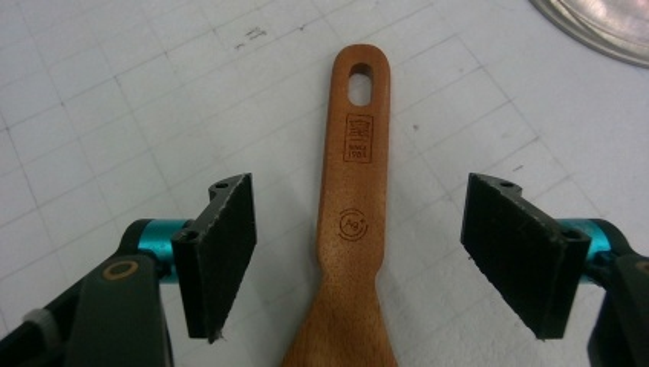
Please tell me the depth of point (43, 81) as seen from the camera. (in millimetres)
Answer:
Around 145 mm.
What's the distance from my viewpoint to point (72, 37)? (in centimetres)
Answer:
That's 15.1 cm.
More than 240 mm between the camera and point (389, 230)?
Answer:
no
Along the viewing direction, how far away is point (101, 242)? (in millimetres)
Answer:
I'd estimate 128 mm.
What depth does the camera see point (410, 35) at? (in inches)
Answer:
6.0 in from the camera.
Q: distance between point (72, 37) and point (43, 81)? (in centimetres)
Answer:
approx 2.4 cm
